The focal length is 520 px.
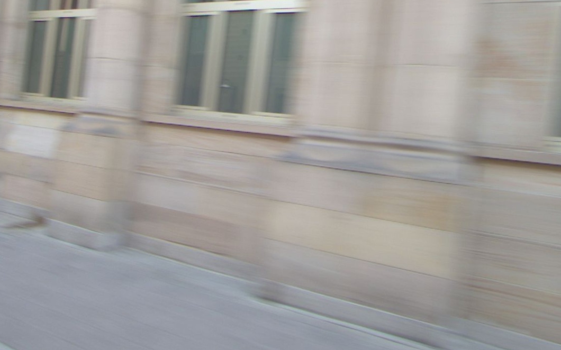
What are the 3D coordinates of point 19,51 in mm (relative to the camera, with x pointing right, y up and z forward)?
(-3987, 1827, 7572)

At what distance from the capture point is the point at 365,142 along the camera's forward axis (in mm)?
4637

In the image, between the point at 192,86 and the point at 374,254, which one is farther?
the point at 192,86

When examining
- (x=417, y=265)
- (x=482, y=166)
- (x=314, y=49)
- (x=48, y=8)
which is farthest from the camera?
(x=48, y=8)

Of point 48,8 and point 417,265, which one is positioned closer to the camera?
point 417,265

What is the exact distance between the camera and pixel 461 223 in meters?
4.26

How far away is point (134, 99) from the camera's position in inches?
242

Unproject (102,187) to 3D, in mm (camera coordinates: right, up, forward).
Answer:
(-2028, -136, 5780)

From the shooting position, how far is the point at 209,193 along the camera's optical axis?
559 centimetres

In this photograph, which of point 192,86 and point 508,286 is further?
point 192,86

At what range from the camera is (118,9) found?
19.4 feet

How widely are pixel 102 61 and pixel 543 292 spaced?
492 centimetres

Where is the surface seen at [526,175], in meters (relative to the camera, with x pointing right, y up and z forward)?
(1.95, 0.00, 4.40)

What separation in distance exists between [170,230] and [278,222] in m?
1.60

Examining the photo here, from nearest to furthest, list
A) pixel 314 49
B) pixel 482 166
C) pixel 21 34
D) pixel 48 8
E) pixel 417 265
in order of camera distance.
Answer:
pixel 417 265 < pixel 482 166 < pixel 314 49 < pixel 21 34 < pixel 48 8

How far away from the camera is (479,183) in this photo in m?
4.56

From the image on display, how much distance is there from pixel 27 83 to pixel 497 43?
6.55 m

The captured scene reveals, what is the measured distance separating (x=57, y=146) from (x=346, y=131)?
3.96 m

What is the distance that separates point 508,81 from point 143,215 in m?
3.99

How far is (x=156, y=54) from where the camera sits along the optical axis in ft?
20.3

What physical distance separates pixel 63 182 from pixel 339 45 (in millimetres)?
3637

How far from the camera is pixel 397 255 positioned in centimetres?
433

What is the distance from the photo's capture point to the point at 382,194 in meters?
4.37
